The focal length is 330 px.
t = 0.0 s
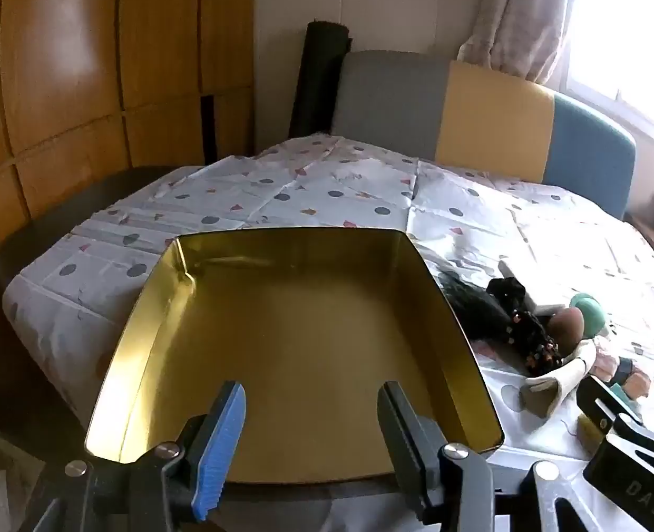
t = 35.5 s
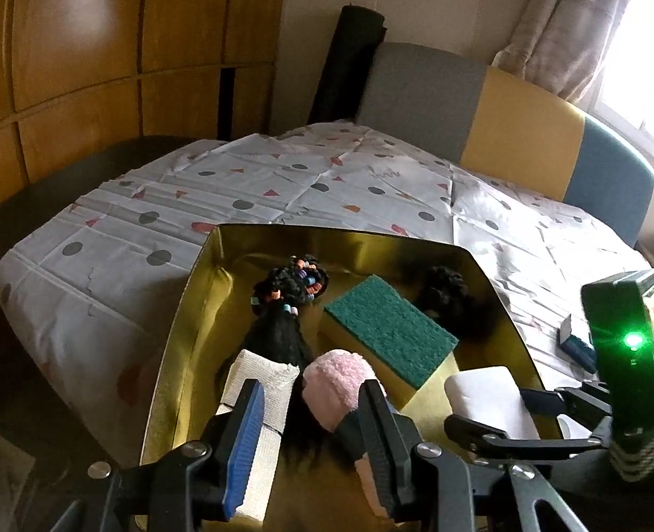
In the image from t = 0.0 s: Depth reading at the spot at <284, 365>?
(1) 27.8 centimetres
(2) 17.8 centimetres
1
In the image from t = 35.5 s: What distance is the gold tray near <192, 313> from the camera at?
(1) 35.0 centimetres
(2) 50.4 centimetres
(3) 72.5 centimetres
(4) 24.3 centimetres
4
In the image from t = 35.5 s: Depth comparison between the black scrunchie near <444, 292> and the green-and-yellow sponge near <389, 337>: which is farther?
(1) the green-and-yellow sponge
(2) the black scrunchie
2
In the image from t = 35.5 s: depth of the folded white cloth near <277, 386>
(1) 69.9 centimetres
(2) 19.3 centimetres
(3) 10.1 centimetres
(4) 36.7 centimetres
2
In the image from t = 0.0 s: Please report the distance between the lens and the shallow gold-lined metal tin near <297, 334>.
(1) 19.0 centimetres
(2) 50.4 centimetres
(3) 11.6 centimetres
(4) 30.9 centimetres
4
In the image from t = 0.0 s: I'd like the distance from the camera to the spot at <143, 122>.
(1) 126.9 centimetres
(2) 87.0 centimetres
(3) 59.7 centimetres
2
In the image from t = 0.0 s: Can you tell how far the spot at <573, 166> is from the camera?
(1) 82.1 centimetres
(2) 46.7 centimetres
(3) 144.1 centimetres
1
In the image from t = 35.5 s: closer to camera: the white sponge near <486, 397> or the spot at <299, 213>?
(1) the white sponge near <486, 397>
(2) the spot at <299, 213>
1
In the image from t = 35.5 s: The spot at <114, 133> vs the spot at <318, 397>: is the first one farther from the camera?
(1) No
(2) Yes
2
